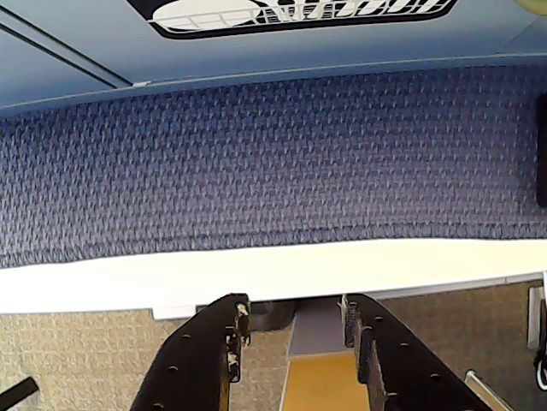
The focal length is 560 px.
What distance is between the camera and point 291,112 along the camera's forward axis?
270mm

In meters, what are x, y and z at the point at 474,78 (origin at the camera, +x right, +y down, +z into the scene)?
(0.087, -0.060, 0.267)

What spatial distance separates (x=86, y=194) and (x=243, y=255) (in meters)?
0.09

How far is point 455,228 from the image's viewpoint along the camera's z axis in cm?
27.7

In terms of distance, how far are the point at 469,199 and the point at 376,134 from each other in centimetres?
5.7

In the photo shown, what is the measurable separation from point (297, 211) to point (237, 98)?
0.06 metres

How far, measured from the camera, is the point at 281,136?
27.1 centimetres

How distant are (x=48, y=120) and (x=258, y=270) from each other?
0.13 meters

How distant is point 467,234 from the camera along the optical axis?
0.28 meters

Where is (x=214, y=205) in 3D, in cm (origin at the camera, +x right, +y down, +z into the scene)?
(-3.9, 0.1, 27.6)

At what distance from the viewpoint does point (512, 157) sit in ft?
0.89

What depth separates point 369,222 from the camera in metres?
0.28

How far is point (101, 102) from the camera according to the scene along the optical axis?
0.27m

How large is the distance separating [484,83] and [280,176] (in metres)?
0.11

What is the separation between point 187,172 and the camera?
0.27 meters

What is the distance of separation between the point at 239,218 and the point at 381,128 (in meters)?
0.08

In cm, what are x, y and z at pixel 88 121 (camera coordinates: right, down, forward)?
(-10.2, -4.1, 27.2)

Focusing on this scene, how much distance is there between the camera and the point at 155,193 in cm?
27.6
